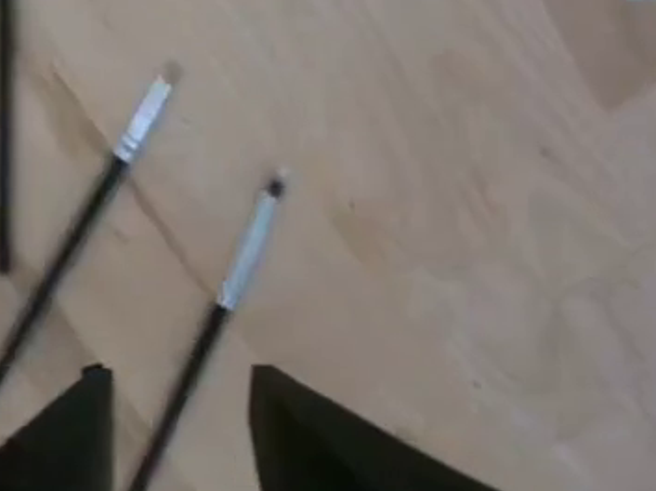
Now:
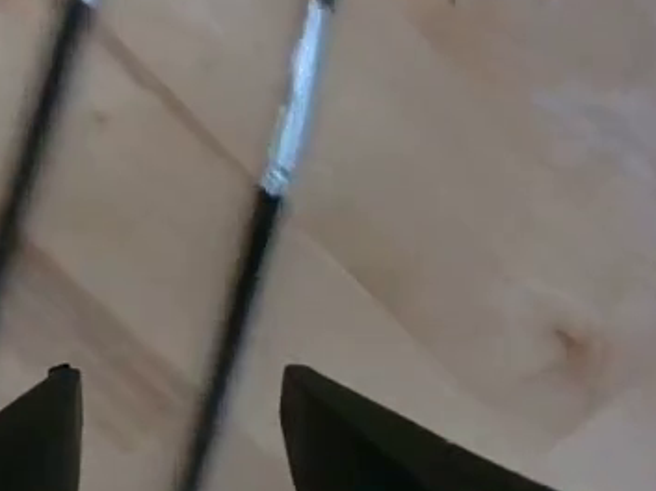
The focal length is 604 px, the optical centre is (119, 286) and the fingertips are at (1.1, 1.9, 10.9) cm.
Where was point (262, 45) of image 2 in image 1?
[230, 213]
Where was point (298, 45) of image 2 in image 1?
[253, 217]
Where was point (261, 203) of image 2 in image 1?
[214, 311]
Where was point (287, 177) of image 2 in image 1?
[233, 298]
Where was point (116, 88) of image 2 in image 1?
[134, 220]
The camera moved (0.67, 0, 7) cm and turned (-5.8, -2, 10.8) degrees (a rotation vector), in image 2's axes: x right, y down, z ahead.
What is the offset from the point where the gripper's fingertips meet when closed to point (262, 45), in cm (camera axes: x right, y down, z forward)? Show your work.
In image 1: (230, 213)
Lens distortion: small
Corrected for the turn = (230, 213) rotated by (5.8, 2, -10.8) degrees = (232, 127)
Parallax in y = 127 − 45 = 82 px
Pixels from centre = 127 − 286 = -159 px
Depth = (focal length × move down − pixels from centre × move ahead) / parallax = (604 × 0 − (-159) × 7) / 82 = (0 − (-1113)) / 82 = 1113 / 82 = 13.6 cm
Right of the camera = (x − centre x) × depth / focal length = (262 − 119) × 13.6 / 604 = 3.2 cm
Down from the camera = (y − centre y) × depth / focal length = (45 − 286) × 13.6 / 604 = -5.4 cm
From the fingertips = (right, down, depth) − fingertips = (3.2, -5.4, 13.6) − (1.1, 1.9, 10.9) = (2.1, -7.3, 2.7) cm
Between the fingers? no
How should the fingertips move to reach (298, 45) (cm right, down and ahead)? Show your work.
In image 1: (253, 217)
Lens distortion: small
Corrected for the turn = (253, 217) rotated by (5.8, 2, -10.8) degrees = (256, 127)
Parallax in y = 127 − 45 = 82 px
Pixels from centre = 127 − 286 = -159 px
Depth = (focal length × move down − pixels from centre × move ahead) / parallax = (604 × 0 − (-159) × 7) / 82 = (0 − (-1113)) / 82 = 1113 / 82 = 13.6 cm
Right of the camera = (x − centre x) × depth / focal length = (298 − 119) × 13.6 / 604 = 4.0 cm
Down from the camera = (y − centre y) × depth / focal length = (45 − 286) × 13.6 / 604 = -5.4 cm
From the fingertips = (right, down, depth) − fingertips = (4.0, -5.4, 13.6) − (1.1, 1.9, 10.9) = (2.9, -7.3, 2.7) cm
Between the fingers? no
